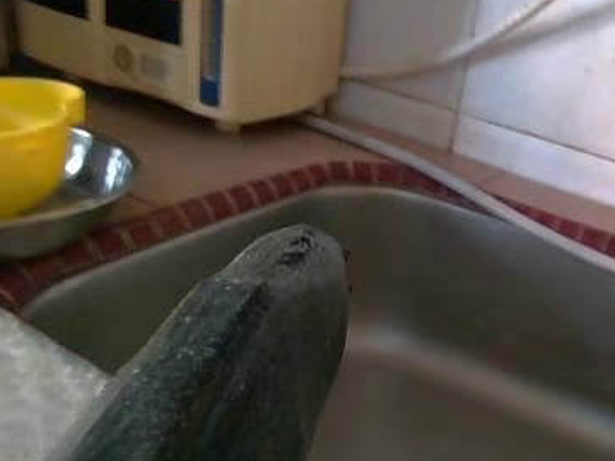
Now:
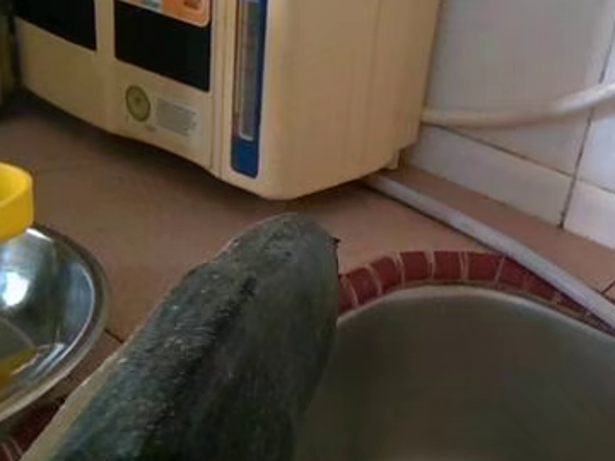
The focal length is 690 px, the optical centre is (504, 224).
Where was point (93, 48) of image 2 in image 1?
[86, 18]
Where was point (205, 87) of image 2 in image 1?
[179, 44]
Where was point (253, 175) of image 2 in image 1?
[216, 106]
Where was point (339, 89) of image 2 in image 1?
[276, 44]
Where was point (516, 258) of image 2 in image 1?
[415, 167]
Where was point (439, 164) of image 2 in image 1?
[355, 109]
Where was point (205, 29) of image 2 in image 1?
[178, 1]
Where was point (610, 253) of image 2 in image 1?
[487, 166]
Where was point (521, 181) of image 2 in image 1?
[418, 118]
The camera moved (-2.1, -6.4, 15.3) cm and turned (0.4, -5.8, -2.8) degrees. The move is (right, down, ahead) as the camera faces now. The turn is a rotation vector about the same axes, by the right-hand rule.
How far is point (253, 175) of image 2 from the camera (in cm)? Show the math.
Same point in image 1: (216, 106)
Lens distortion: small
With the camera's turn undone = (216, 106) rotated by (-0.4, 5.8, 2.8) degrees = (301, 103)
Shift in y = 103 - 175 = -72 px
Pixels from centre = 103 - 224 = -121 px
Depth = (focal length * move down - pixels from centre * move ahead) / shift = (690 * (-6.4) - (-121) * 15.3) / (-72) = (-4416 - (-1851.3)) / (-72) = -2564.7 / (-72) = 35.6 cm
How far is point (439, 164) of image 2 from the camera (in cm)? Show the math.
Same point in image 1: (355, 109)
Lens distortion: small
With the camera's turn undone = (355, 109) rotated by (-0.4, 5.8, 2.8) degrees = (432, 110)
Shift in y = 110 - 164 = -54 px
Pixels from centre = 110 - 224 = -114 px
Depth = (focal length * move down - pixels from centre * move ahead) / shift = (690 * (-6.4) - (-114) * 15.3) / (-54) = (-4416 - (-1744.2)) / (-54) = -2671.8 / (-54) = 49.5 cm
